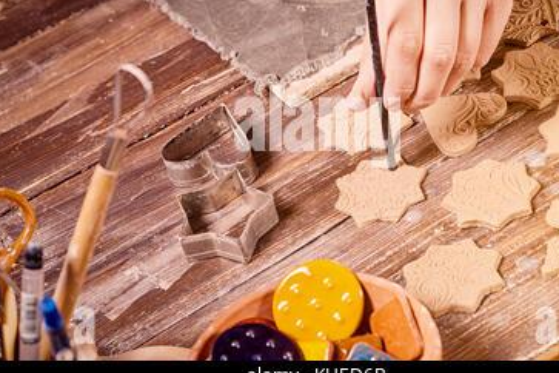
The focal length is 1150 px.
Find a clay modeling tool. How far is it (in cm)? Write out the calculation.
Position in the image: (96, 201)
Opposite edges: (46, 358), (139, 71)
Size in pixels = √((139 - 46)² + (358 - 71)²) = 302 px
Real size ≈ 17.0 cm
Distance from the camera = focal length × real size / size in pixels = 1150 × 17.0 / 302 = 64.7 cm
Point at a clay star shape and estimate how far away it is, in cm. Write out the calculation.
Position in the image: (453, 276)
Opposite edges: (407, 285), (496, 270)
Size in pixels = √((496 - 407)² + (285 - 270)²) = 90 px
Real size ≈ 6.1 cm
Distance from the camera = focal length × real size / size in pixels = 1150 × 6.1 / 90 = 77.9 cm
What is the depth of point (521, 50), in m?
0.915
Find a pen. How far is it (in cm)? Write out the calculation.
Position in the image: (31, 302)
Opposite edges: (28, 359), (34, 242)
Size in pixels = √((34 - 28)² + (359 - 242)²) = 117 px
Real size ≈ 6.3 cm
Distance from the camera = focal length × real size / size in pixels = 1150 × 6.3 / 117 = 61.9 cm
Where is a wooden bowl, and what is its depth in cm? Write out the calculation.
Position in the image: (371, 301)
Opposite edges: (211, 322), (427, 310)
Size in pixels = √((427 - 211)² + (322 - 310)²) = 216 px
Real size ≈ 13.3 cm
Distance from the camera = focal length × real size / size in pixels = 1150 × 13.3 / 216 = 70.8 cm
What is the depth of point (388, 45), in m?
0.796
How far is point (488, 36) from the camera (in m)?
0.842
